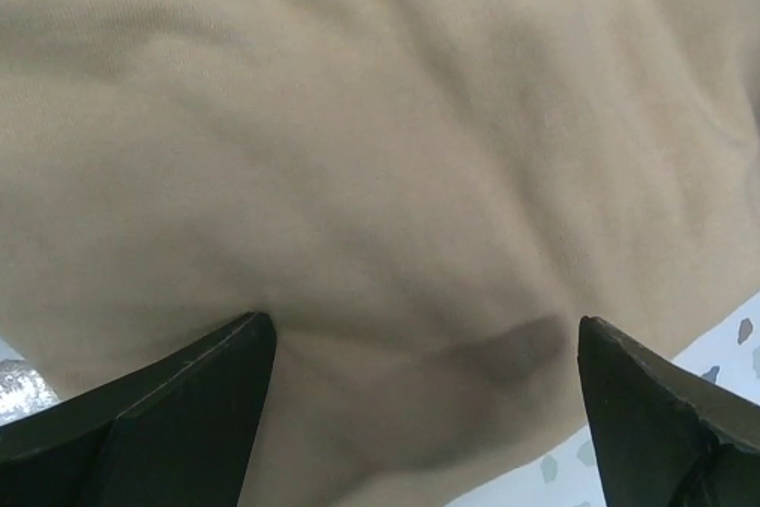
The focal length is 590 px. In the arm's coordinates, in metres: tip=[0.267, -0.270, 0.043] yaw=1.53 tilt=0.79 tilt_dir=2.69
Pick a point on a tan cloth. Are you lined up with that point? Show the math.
Tan cloth: pixel (424, 114)
Going straight down, the gripper lands at: (412, 319)
Gap right in the picture ~ 0.003 m
Gap up in the picture ~ 0.054 m
Picture right, in the arm's axes = (cos(yaw), sin(yaw)) = (cos(1.53), sin(1.53)) = (0.041, 0.999)
Picture up, in the arm's axes = (-sin(yaw), cos(yaw)) = (-0.999, 0.041)
Move = gap right * picture right + gap up * picture up = 0.003 * (0.041, 0.999) + 0.054 * (-0.999, 0.041) = (-0.054, 0.005) m
New position = tip + move = (0.267, -0.270) + (-0.054, 0.005) = (0.213, -0.265) m
Length of the move = sqrt((-0.054)**2 + 0.005**2) = 0.054 m
Lined up (within 0.02 m)? 0.054 >= 0.02, so no
